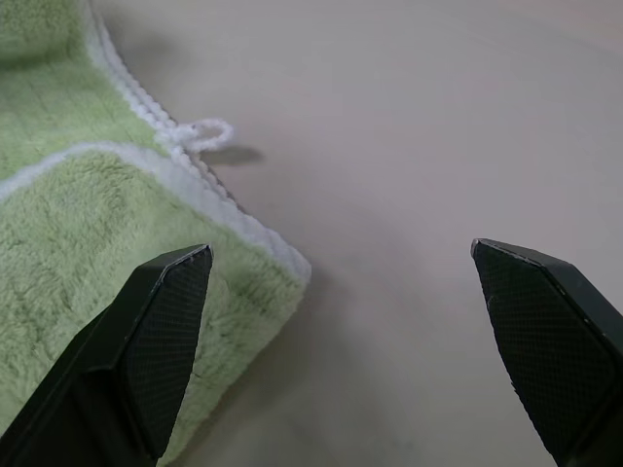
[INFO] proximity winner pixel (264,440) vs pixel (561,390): pixel (561,390)
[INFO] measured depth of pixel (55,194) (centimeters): 12.9
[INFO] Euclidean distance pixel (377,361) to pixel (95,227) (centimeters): 10.2
